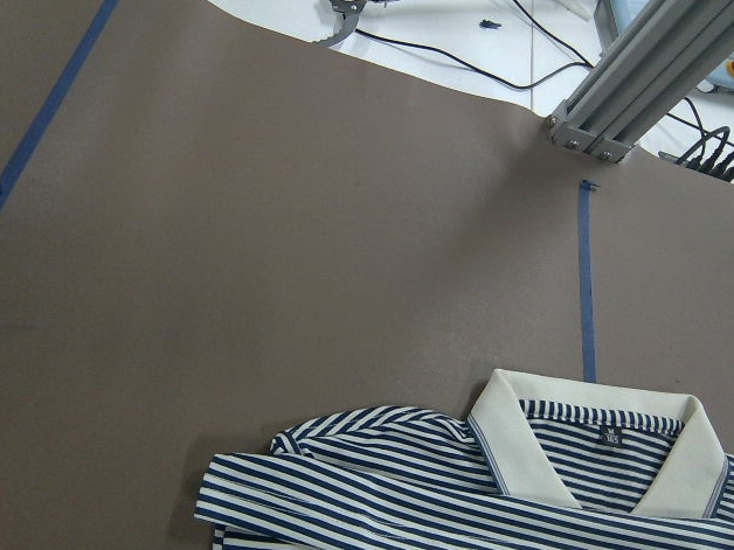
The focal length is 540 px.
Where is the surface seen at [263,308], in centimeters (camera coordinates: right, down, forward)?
(-6.4, 2.1, 33.8)

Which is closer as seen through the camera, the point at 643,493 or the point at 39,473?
the point at 39,473

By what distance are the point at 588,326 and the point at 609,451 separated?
0.294 ft

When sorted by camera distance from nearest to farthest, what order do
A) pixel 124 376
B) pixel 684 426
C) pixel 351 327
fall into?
pixel 124 376 < pixel 351 327 < pixel 684 426

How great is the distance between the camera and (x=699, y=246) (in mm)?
462

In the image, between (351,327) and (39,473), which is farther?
(351,327)

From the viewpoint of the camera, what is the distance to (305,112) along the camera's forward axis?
41.4 cm

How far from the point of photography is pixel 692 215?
476 mm

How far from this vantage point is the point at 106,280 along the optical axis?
32.1 cm

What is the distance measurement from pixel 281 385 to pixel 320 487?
0.063 m

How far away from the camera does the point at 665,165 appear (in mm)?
496

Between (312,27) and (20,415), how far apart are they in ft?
1.589

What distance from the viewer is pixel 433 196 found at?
411 mm

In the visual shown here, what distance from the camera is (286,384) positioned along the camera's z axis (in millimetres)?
322

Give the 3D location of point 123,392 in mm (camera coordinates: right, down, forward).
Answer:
(-133, 64, 296)

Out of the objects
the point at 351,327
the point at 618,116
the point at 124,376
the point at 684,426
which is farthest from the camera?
the point at 618,116

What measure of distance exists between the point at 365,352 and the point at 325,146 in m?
0.160

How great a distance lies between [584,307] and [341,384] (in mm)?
196

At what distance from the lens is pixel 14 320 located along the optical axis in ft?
0.978

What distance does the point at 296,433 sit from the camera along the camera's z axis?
0.305 metres

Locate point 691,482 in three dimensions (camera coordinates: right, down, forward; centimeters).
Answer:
(21.2, 13.6, 35.3)

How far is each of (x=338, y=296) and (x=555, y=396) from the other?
158 millimetres
